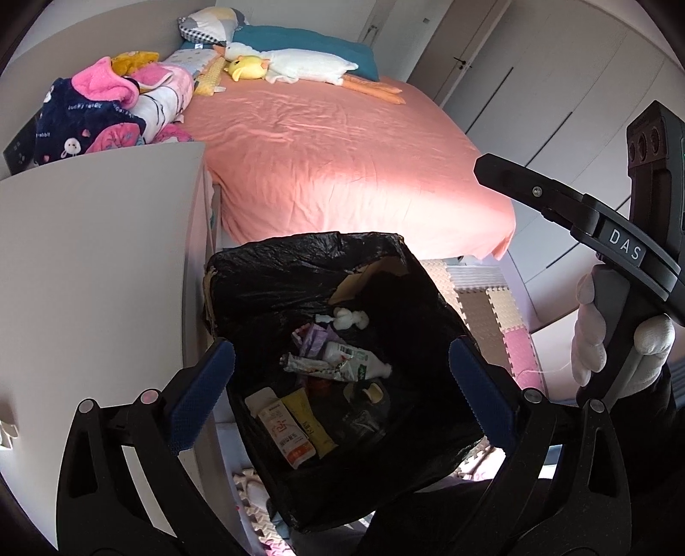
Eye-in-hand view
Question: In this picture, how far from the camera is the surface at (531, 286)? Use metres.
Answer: 1.710 m

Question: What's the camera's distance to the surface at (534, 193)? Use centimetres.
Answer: 10.1 cm

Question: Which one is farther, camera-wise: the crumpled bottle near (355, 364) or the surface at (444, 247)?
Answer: The surface at (444, 247)

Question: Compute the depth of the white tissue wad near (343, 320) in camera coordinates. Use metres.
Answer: 0.532 m

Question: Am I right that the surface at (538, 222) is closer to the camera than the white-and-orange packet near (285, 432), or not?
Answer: No

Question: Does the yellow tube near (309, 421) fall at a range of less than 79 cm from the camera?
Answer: Yes

